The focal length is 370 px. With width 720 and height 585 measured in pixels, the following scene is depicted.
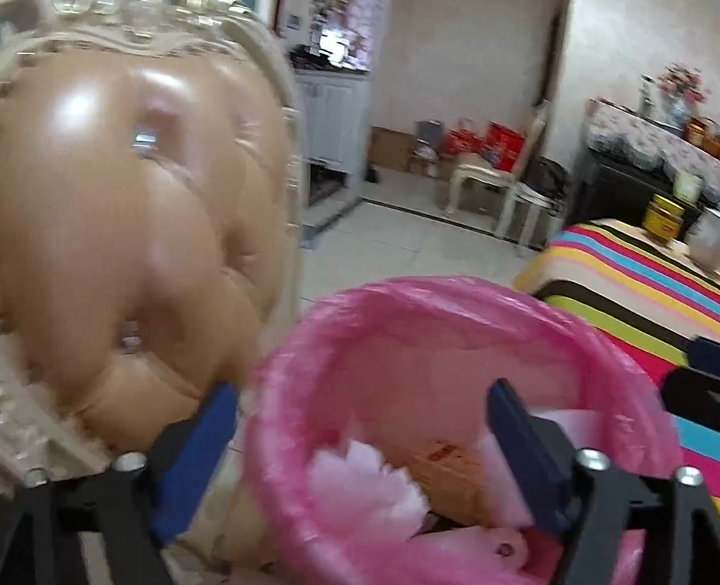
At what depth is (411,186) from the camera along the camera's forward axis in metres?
3.438

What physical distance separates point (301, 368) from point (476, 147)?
320.4cm

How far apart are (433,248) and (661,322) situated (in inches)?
77.63

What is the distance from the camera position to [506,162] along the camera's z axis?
2.559m

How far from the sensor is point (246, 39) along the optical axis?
0.369 metres

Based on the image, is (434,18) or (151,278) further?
(434,18)

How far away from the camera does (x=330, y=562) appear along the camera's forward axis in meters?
0.108

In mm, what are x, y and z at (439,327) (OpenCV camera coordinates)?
(53, 23, 248)

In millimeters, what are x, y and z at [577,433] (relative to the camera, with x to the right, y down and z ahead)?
(137, 89, 195)

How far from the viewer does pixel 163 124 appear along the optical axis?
0.222 metres

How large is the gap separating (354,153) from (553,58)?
86.74 inches

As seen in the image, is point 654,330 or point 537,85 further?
point 537,85

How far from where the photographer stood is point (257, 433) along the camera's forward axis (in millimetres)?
150

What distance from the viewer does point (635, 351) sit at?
11.87 inches

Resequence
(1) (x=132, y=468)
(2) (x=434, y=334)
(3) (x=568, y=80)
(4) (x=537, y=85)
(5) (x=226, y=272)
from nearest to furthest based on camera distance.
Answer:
(1) (x=132, y=468) < (2) (x=434, y=334) < (5) (x=226, y=272) < (3) (x=568, y=80) < (4) (x=537, y=85)

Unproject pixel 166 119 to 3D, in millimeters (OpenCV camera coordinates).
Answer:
(-140, -124, 223)

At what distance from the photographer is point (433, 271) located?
6.761 ft

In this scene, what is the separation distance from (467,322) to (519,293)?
0.147 ft

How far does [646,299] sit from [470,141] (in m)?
3.050

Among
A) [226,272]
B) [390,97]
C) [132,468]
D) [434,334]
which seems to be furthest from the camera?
[390,97]

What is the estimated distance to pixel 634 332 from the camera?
0.331 m

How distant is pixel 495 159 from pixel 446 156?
3.669 ft

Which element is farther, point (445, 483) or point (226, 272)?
point (226, 272)
